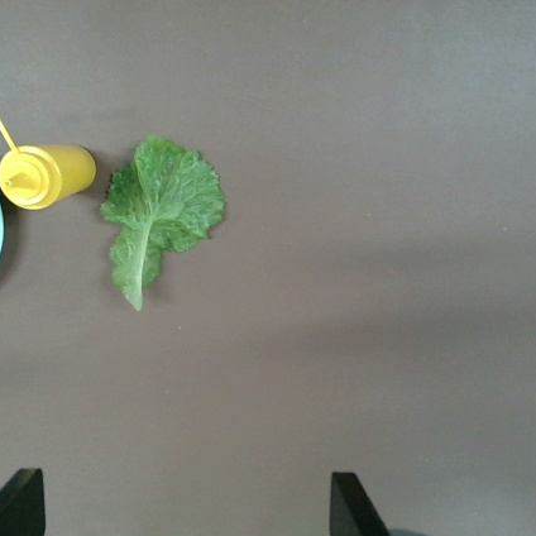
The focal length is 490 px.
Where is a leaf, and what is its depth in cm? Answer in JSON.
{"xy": [166, 196], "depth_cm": 49.8}
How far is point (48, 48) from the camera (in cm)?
46.7
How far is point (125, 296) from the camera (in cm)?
50.4
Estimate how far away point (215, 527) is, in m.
0.646
